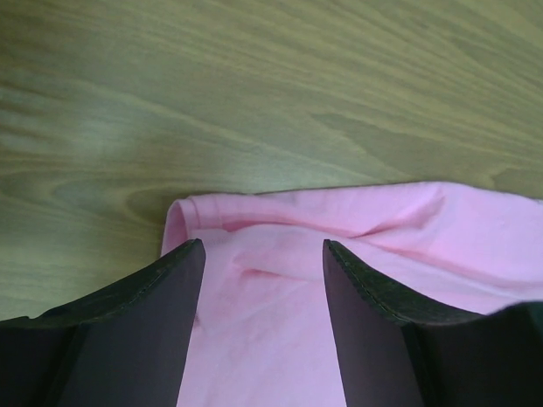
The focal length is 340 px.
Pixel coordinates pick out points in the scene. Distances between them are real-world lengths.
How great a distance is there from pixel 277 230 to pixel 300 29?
0.130 metres

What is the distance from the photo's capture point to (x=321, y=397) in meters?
0.255

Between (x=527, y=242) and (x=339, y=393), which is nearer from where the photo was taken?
(x=339, y=393)

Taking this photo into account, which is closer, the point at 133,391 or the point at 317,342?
the point at 133,391

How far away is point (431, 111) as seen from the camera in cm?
26.9

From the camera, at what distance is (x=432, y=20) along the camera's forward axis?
261 mm

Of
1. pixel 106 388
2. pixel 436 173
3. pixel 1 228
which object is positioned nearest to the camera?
pixel 106 388

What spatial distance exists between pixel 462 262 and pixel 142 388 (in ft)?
0.940

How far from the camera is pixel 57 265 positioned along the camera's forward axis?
18.1 centimetres

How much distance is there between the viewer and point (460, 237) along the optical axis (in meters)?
0.286

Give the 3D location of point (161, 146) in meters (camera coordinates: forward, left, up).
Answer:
(0.195, 0.063, 0.033)

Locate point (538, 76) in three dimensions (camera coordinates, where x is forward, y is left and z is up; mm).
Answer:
(316, -250, 119)

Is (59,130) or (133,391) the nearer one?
(133,391)

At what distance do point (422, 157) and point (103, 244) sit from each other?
236 millimetres

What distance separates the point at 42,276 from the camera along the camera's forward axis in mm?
179

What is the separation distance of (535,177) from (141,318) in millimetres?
383

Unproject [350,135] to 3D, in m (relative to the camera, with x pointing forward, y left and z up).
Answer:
(0.242, -0.056, 0.048)

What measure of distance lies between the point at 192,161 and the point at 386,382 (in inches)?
6.44

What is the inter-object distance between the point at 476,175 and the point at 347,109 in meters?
0.144

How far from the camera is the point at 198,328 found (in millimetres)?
208

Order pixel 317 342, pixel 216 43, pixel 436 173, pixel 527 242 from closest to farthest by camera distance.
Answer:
pixel 216 43
pixel 317 342
pixel 436 173
pixel 527 242

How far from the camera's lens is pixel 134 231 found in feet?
0.638

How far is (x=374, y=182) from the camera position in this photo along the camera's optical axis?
255mm
